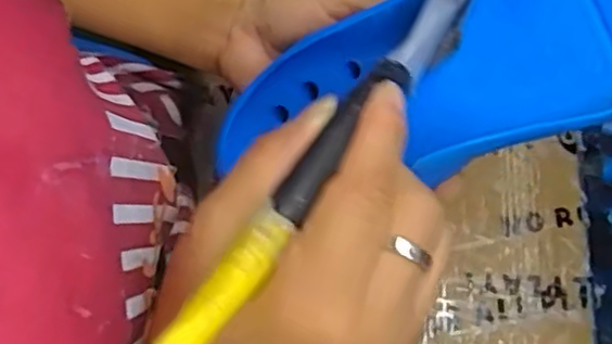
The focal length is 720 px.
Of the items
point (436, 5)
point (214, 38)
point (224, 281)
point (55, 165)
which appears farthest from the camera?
point (214, 38)

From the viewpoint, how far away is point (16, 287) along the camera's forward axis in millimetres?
201

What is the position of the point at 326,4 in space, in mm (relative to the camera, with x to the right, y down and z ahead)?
(8, -70, 303)

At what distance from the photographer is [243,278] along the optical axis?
19.5cm

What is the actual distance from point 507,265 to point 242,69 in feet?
0.659

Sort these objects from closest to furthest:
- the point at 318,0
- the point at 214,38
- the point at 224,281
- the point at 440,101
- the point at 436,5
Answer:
1. the point at 224,281
2. the point at 436,5
3. the point at 440,101
4. the point at 318,0
5. the point at 214,38

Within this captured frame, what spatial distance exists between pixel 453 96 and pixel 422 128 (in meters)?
0.017

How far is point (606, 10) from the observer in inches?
10.18

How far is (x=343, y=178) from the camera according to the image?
0.208 metres

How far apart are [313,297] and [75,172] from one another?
0.087 m

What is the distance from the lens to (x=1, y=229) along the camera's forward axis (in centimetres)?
19.8

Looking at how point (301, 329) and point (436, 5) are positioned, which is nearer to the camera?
point (301, 329)

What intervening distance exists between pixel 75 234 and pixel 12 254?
0.024 m

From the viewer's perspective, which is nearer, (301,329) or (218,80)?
(301,329)

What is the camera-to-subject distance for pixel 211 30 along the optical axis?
0.336 m

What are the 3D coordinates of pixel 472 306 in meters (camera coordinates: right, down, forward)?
(0.097, 0.079, 0.422)

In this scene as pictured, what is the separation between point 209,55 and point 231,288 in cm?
17.2

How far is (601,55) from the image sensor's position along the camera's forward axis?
25.9 cm

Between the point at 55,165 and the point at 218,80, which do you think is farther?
the point at 218,80

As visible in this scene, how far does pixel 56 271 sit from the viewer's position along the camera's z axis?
213mm

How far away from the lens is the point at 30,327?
0.204 m

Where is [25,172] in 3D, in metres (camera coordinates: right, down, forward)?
(-0.080, 0.000, 0.208)

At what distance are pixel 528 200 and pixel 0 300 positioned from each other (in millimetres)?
319
